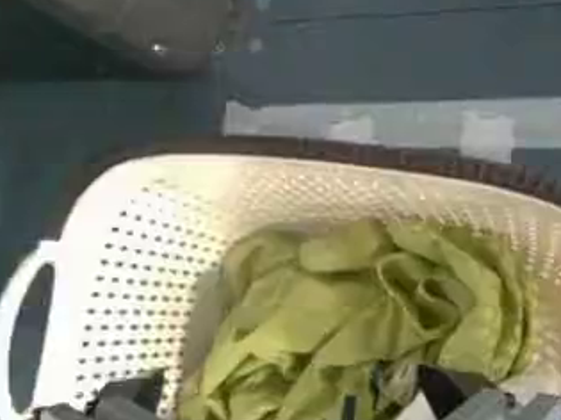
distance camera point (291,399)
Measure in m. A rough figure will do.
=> Roughly 0.36 m from the viewpoint.
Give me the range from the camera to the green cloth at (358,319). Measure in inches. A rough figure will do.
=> Roughly 14 in from the viewpoint.
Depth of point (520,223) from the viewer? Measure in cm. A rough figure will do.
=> 28 cm.
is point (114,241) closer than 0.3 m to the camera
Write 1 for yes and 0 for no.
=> 0
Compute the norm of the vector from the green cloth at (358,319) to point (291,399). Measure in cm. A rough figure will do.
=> Around 7 cm, point to point.
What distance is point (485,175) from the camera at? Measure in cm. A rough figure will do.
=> Approximately 24 cm.
